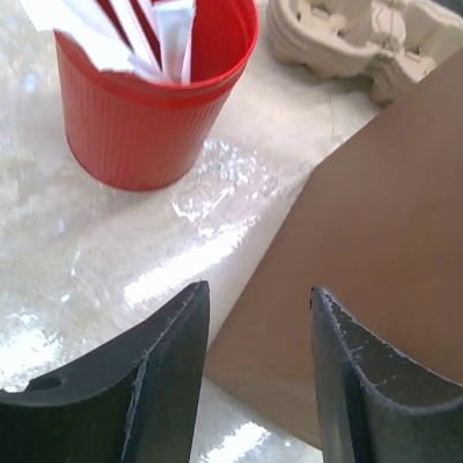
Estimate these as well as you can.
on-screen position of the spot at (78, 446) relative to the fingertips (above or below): Below.
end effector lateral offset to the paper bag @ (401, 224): 2 inches right.
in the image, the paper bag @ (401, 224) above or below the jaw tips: Above.
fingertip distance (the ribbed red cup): 6 inches.
